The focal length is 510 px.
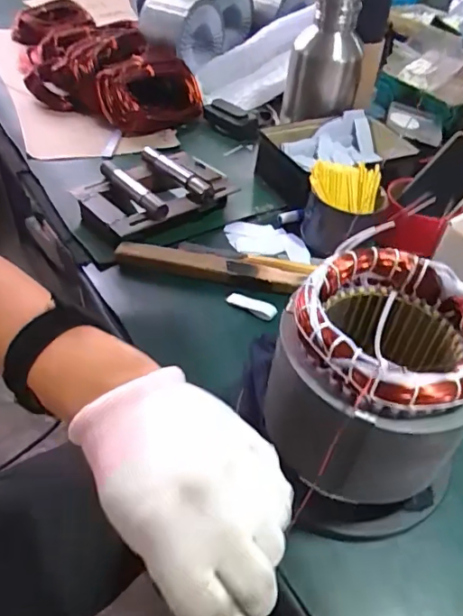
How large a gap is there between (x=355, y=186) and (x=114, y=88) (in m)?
0.47

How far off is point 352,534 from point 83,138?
770 millimetres

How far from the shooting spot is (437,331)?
15.86 inches

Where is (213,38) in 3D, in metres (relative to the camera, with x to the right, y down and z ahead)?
(-0.037, -0.559, 1.069)

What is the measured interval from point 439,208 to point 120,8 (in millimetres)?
1108

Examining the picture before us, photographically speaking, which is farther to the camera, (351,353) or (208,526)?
(351,353)

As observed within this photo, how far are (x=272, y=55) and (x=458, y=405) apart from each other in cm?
90.7

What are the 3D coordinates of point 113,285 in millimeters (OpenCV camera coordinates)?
(-152, -29, 658)

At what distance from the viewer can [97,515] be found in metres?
0.56

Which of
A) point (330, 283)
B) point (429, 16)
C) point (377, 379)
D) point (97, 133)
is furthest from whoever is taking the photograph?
point (429, 16)

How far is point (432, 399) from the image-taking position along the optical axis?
319mm

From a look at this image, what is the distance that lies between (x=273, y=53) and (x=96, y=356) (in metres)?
0.93

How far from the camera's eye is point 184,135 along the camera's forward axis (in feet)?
2.97

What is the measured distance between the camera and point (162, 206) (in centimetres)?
64.5

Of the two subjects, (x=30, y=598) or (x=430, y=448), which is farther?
(x=30, y=598)

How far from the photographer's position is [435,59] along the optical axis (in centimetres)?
95.3

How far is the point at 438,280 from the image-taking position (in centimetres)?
40.3

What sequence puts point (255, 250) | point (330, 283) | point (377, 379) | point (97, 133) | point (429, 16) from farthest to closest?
point (429, 16)
point (97, 133)
point (255, 250)
point (330, 283)
point (377, 379)

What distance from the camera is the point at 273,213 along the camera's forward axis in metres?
0.74

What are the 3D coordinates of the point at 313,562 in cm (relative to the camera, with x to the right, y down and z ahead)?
(7.2, 22.4, 44.9)

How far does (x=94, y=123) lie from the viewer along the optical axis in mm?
925

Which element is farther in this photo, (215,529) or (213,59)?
(213,59)

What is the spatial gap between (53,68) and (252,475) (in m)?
0.94
